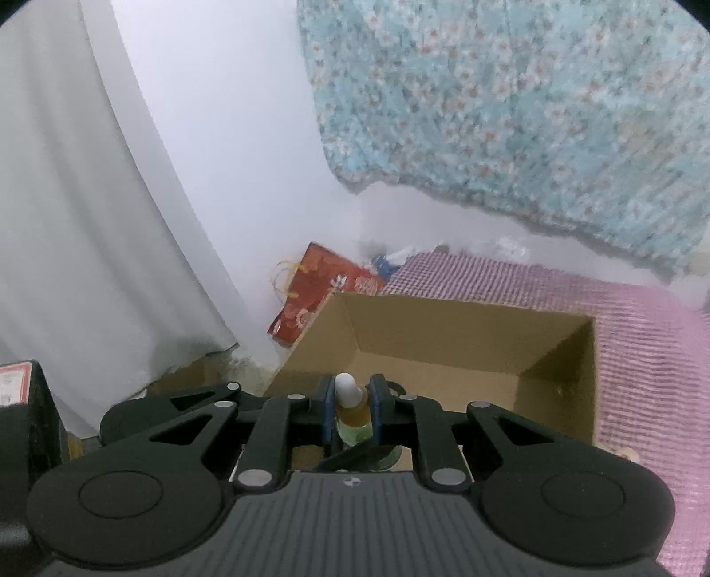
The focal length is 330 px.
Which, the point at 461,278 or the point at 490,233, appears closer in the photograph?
the point at 461,278

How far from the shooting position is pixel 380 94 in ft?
2.55

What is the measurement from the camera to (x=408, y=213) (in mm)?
1052

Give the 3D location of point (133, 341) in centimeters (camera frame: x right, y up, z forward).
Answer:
(-77.9, -14.1, 100.3)

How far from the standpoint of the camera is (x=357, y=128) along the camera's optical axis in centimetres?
90.6

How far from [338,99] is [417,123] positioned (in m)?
0.26

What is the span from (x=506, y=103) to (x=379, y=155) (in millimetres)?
426

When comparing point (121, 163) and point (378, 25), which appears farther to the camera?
point (121, 163)

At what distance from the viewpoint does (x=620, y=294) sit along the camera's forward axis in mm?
361

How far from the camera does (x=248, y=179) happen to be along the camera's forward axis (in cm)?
80.6

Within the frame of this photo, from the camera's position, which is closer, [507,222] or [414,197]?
[507,222]

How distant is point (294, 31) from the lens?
0.74 metres

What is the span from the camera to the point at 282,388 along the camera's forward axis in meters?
0.35

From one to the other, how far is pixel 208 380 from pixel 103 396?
1.428ft

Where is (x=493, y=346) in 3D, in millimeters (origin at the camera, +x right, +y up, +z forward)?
(147, -45, 321)

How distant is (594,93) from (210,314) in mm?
1386

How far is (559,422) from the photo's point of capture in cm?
27.9

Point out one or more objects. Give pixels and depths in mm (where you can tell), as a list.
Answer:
- blue floral cloth [533, 111]: 593 mm
- pink checked cloth [644, 355]
- white curtain [67, 200]
- open cardboard box [444, 337]: 344 mm
- green bottle [353, 433]
- red gift bag [311, 293]: 884 mm
